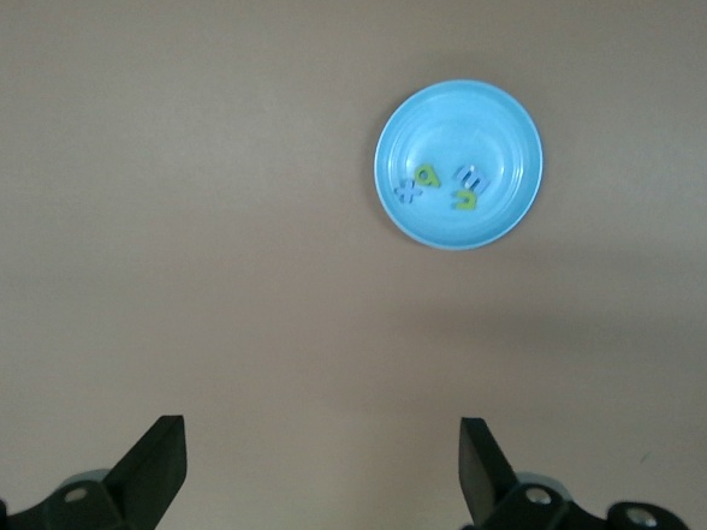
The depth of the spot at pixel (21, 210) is 64 cm.
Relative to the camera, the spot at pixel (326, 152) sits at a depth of 59 cm.
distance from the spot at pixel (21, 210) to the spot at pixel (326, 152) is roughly 43 cm
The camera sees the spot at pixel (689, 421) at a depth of 61 cm.
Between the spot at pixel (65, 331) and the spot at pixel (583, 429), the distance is 74 cm.
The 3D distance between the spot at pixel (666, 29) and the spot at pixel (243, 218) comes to 56 cm.
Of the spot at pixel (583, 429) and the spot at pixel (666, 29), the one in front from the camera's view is the spot at pixel (666, 29).
